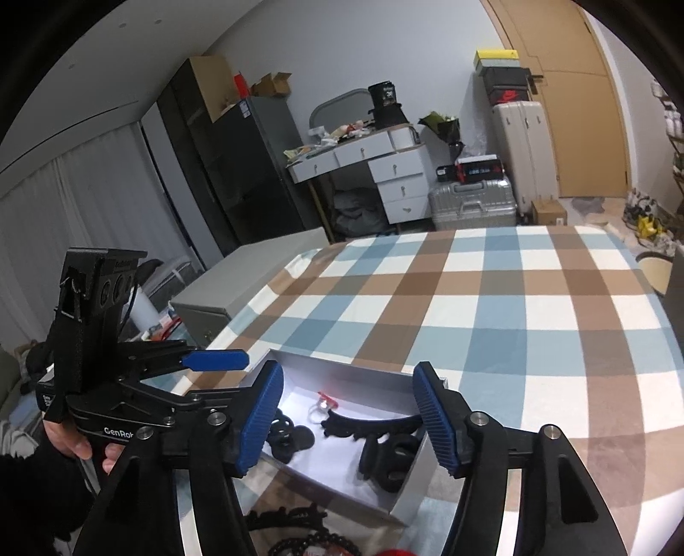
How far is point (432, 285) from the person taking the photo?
37.1cm

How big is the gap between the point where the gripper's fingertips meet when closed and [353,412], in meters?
0.129

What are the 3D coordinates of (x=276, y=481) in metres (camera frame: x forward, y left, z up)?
(0.192, 0.067, -0.169)

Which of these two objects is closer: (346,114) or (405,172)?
(405,172)

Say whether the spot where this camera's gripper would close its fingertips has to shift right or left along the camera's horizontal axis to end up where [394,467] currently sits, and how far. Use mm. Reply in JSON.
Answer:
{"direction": "right", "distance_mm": 30}

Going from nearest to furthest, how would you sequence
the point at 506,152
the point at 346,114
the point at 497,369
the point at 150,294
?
the point at 497,369 → the point at 506,152 → the point at 150,294 → the point at 346,114

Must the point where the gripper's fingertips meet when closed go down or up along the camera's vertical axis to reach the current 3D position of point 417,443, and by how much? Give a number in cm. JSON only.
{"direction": "down", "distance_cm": 6.7}

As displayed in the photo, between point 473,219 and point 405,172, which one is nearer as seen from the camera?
point 473,219

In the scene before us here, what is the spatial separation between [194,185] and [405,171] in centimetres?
220.2

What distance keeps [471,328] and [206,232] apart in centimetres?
304.2

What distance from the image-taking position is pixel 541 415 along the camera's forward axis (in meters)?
0.157

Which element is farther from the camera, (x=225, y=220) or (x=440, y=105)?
(x=225, y=220)

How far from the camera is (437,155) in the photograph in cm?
166.4

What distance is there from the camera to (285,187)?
1.858m

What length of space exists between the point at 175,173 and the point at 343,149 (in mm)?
2088

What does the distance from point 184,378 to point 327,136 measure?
1786mm

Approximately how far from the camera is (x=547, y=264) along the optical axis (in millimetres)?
304

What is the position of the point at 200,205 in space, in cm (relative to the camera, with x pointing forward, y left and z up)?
(243.0, 163.1, 99.7)

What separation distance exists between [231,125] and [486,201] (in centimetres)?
194.1

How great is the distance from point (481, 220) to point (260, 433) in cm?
141.7

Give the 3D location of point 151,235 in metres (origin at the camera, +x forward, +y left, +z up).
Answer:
(2.557, 2.480, 0.768)

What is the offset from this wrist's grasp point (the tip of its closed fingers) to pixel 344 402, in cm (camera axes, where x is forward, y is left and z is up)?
(11.9, 0.6, -6.8)

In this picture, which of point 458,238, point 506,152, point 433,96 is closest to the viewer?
point 458,238

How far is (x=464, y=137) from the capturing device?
1.535m

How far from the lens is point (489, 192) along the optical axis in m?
1.125

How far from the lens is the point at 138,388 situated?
12.0 cm

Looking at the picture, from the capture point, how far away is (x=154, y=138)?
202.4 centimetres
